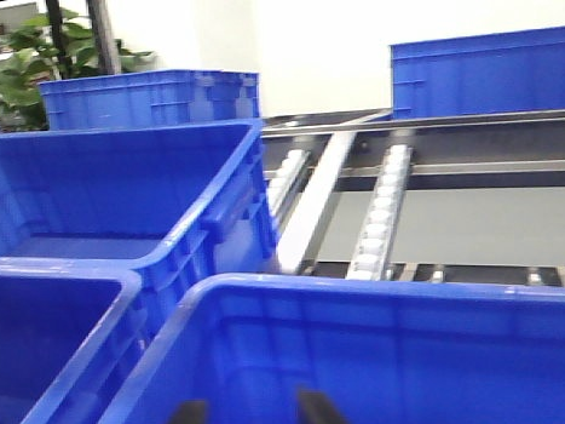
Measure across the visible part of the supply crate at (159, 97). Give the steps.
Physical size ≈ 62.2 cm
Edges: (45, 107), (256, 90)
Apparent size = sqrt((256 - 45)^2 + (107 - 90)^2) = 212 px
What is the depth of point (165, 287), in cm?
47.7
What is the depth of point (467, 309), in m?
0.36
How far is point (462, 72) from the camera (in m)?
1.18
